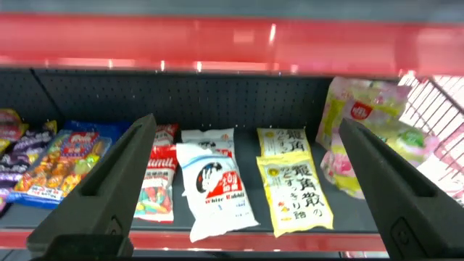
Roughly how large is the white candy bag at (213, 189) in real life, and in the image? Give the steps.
Physical size ≈ 15.7 cm
Edges: (203, 148), (224, 232)
Apparent size = √((224 - 203)² + (232 - 148)²) = 87 px
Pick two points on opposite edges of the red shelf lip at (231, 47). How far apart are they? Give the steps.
Physical size ≈ 3.5 cm
Edges: (231, 71), (232, 18)
Apparent size = √((232 - 231)² + (71 - 18)²) = 53 px
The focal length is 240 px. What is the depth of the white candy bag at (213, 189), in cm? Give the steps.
Distance = focal length · physical size / apparent size = 240 · 15.7 / 87 = 43.3 cm
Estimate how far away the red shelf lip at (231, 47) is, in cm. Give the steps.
Distance = focal length · physical size / apparent size = 240 · 3.5 / 53 = 15.8 cm
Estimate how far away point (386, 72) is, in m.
0.169
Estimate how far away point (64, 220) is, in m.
0.069
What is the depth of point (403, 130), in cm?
37.9
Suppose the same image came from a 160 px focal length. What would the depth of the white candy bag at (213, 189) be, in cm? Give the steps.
Distance = focal length · physical size / apparent size = 160 · 15.7 / 87 = 28.9 cm
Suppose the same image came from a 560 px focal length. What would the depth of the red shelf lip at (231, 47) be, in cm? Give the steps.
Distance = focal length · physical size / apparent size = 560 · 3.5 / 53 = 37.0 cm
